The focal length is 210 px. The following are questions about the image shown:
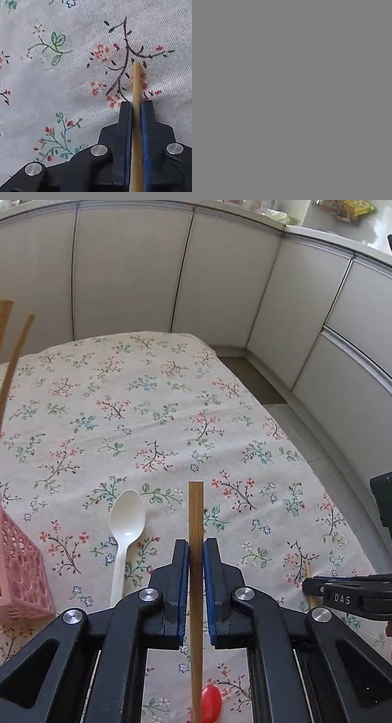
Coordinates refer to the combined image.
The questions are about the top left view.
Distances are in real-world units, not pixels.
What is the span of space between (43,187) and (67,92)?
7.9 cm

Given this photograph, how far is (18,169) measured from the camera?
6.74 inches

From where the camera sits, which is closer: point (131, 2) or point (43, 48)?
point (131, 2)

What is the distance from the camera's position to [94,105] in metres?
0.138

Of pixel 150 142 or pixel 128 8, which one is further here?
pixel 128 8

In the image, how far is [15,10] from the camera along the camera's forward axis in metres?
0.151

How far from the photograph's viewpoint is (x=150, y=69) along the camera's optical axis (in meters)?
0.123

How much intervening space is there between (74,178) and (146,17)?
0.321 ft

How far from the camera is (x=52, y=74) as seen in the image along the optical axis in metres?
0.146

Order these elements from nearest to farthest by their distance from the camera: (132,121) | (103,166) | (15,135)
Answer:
1. (103,166)
2. (132,121)
3. (15,135)

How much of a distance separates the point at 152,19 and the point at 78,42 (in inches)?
1.97

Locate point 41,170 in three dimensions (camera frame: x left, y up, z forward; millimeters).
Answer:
(22, -29, 78)

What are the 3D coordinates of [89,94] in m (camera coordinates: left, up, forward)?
(0.004, 0.001, 0.138)

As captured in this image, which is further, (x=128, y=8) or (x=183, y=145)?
(x=128, y=8)

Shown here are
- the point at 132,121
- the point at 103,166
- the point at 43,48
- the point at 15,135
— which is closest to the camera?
the point at 103,166

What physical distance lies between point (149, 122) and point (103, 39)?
59 mm

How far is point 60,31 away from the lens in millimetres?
140

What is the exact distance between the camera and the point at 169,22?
11.5 centimetres

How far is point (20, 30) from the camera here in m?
0.151

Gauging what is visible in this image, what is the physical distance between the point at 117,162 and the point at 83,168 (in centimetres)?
1.4

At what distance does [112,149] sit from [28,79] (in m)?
0.092

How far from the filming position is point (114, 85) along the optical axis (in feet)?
0.432

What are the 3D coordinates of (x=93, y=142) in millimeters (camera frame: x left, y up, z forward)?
(2, -32, 142)
